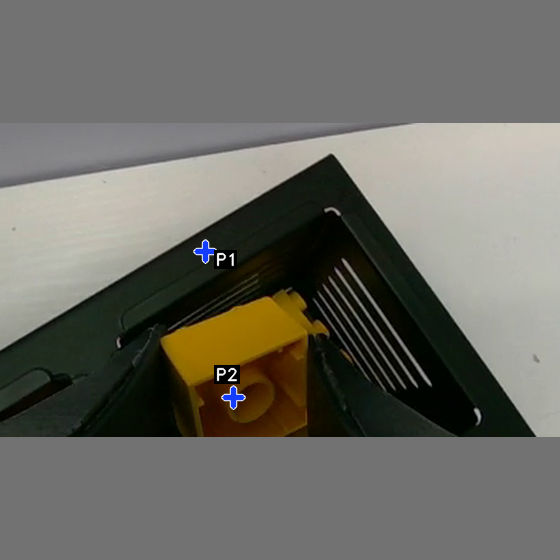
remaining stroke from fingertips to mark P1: 1 inch
